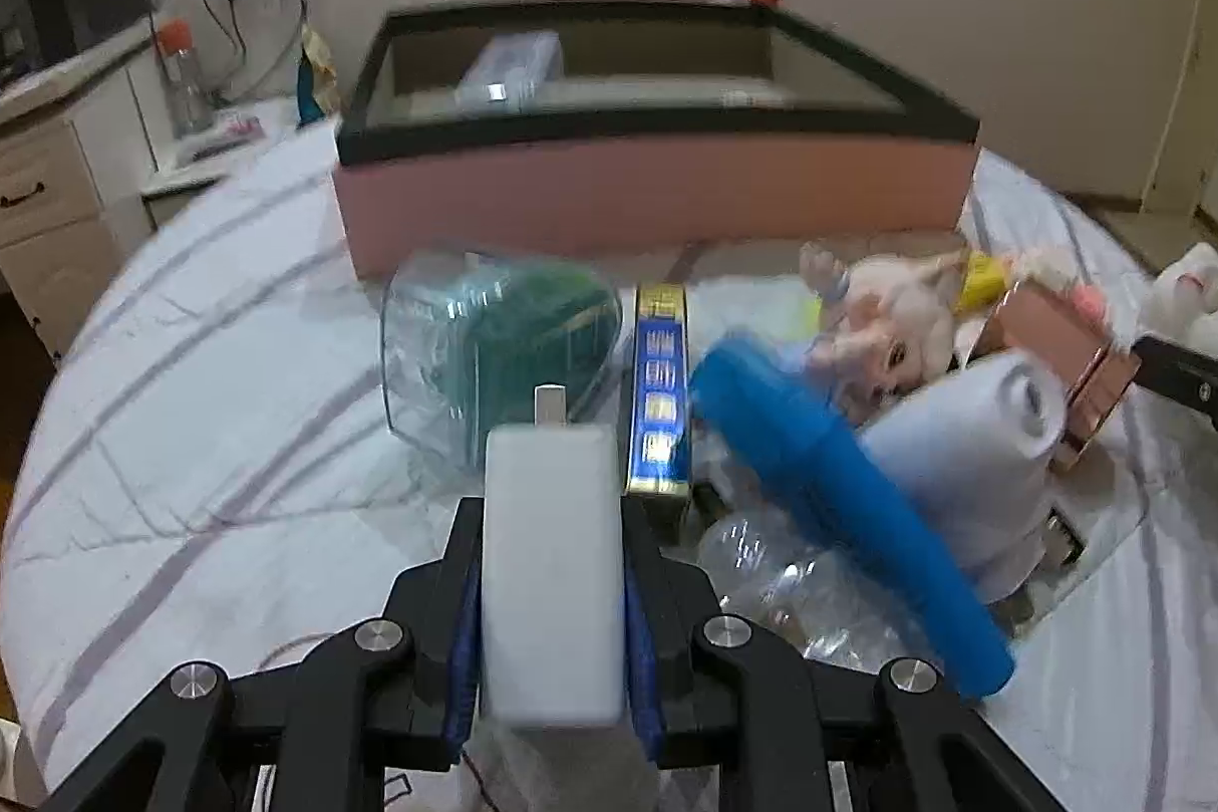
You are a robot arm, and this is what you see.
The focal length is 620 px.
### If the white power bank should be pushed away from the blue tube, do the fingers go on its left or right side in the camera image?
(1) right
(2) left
1

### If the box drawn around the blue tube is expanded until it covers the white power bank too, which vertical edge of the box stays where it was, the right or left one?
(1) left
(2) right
2

